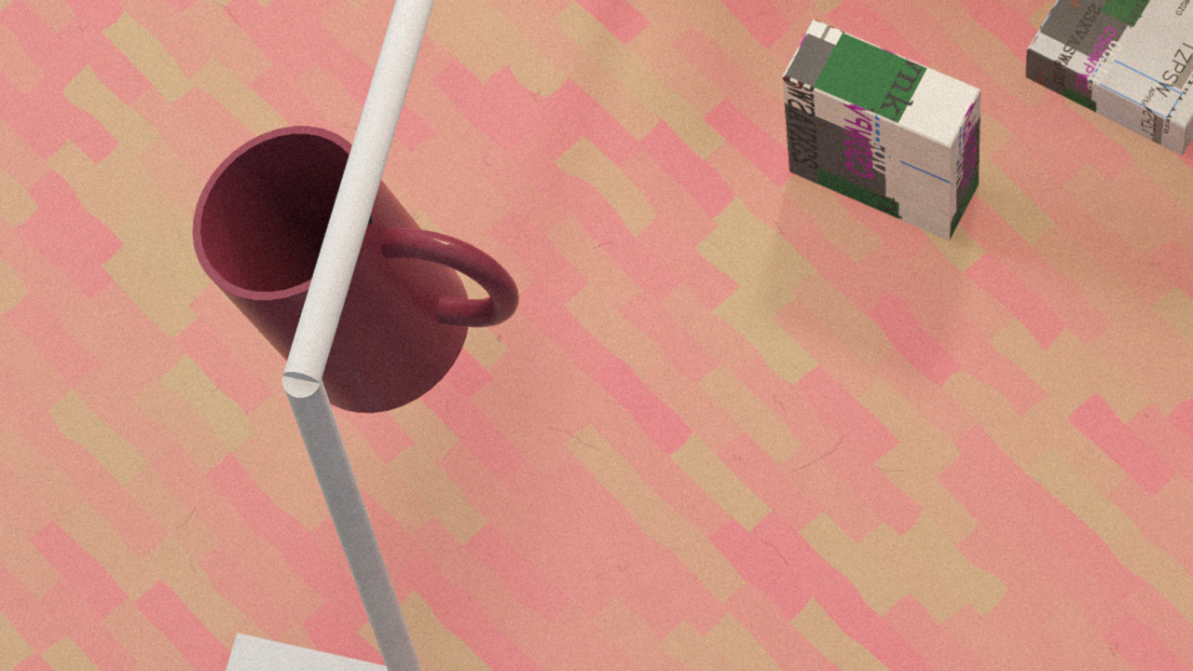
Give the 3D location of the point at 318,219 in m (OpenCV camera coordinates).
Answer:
(-0.098, -0.041, 1.530)

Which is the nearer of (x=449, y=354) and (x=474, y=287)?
(x=449, y=354)

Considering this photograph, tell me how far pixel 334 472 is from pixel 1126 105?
0.470 m

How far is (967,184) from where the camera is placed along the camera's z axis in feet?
5.848

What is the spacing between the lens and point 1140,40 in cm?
179.6

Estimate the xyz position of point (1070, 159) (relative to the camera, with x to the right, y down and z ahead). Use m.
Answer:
(0.197, -0.073, 1.808)

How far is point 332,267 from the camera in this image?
1412 mm

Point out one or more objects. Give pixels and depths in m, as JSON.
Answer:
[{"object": "mug", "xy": [390, 284], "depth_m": 1.476}]

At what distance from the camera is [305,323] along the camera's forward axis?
140.6cm

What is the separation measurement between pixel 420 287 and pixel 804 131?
318mm

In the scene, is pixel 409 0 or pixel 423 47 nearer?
pixel 409 0

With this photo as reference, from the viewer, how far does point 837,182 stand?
1799 millimetres

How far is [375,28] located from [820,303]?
0.753 ft

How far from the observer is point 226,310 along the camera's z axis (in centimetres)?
180.9

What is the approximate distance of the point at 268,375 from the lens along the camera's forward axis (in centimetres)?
179.6

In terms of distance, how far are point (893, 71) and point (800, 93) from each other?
0.039 m

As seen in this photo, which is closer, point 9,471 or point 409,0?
point 409,0

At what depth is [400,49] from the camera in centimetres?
144.1
